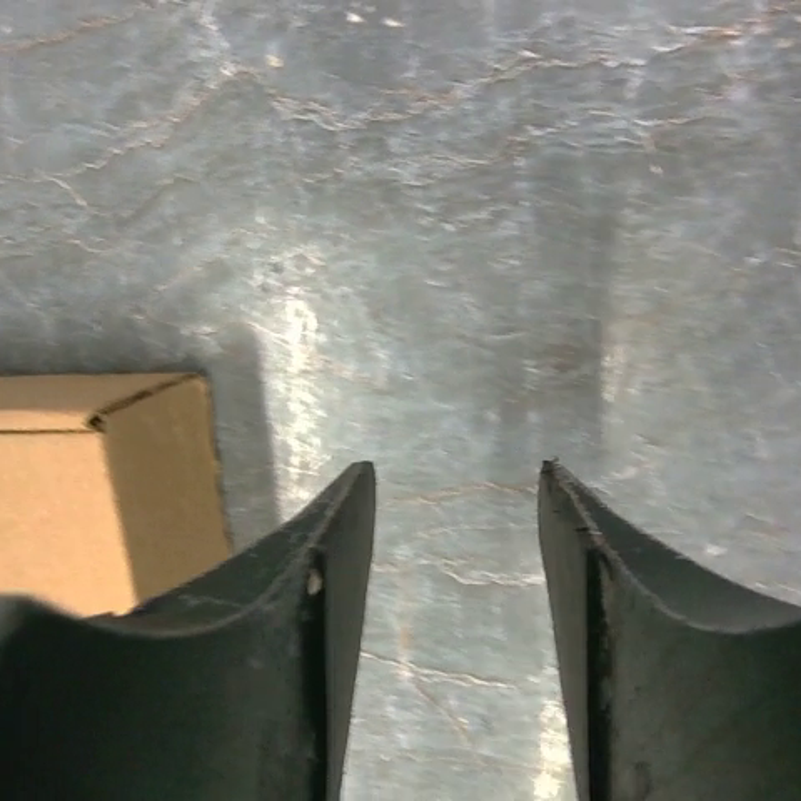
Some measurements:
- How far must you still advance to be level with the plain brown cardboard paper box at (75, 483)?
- That'd be 0.8 cm.
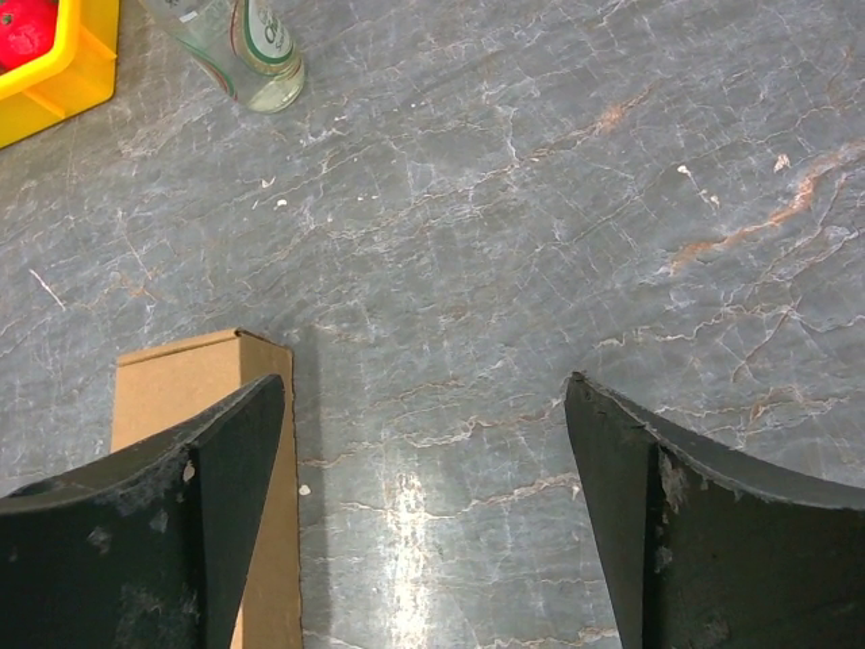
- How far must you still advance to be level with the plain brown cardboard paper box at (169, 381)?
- That'd be 9.0 cm.
